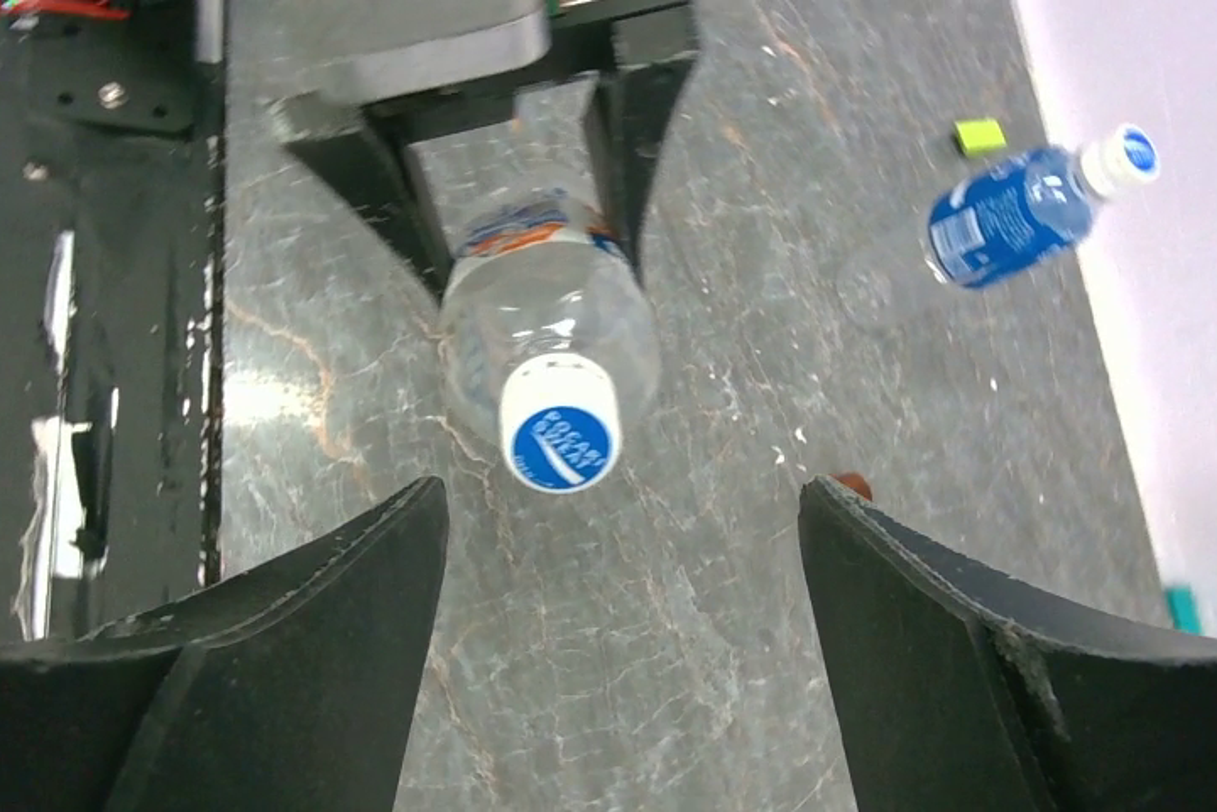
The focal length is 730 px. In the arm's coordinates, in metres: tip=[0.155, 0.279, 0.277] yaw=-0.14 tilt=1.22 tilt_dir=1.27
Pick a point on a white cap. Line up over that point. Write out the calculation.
White cap: pixel (562, 435)
Where the gripper would land: (428, 576)
Offset right in the image ≈ -0.004 m
Offset up in the image ≈ 0.018 m
Image right, in the arm's axes = (cos(yaw), sin(yaw)) = (cos(-0.14), sin(-0.14)) = (0.990, -0.140)
Image up, in the arm's axes = (-sin(yaw), cos(yaw)) = (0.140, 0.990)
Move = offset right · image right + offset up · image up = -0.004 · (0.990, -0.140) + 0.018 · (0.140, 0.990) = (-0.001, 0.018) m
New position = tip + move = (0.155, 0.279) + (-0.001, 0.018) = (0.154, 0.297) m
Distance to move = √((-0.001)² + 0.018²) = 0.018 m
Lined up to begin with (within 0.02 m)? 0.018 < 0.02, so yes
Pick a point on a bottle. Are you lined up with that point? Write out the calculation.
Bottle: pixel (546, 317)
Where the gripper would land: (428, 576)
Offset right in the image ≈ -0.004 m
Offset up in the image ≈ 0.056 m
Image right, in the arm's axes = (cos(yaw), sin(yaw)) = (cos(-0.14), sin(-0.14)) = (0.990, -0.140)
Image up, in the arm's axes = (-sin(yaw), cos(yaw)) = (0.140, 0.990)
Move = offset right · image right + offset up · image up = -0.004 · (0.990, -0.140) + 0.056 · (0.140, 0.990) = (0.004, 0.056) m
New position = tip + move = (0.155, 0.279) + (0.004, 0.056) = (0.159, 0.335) m
Distance to move = √(0.004² + 0.056²) = 0.056 m
Lined up (within 0.02 m)? 0.056 ≥ 0.02, so no
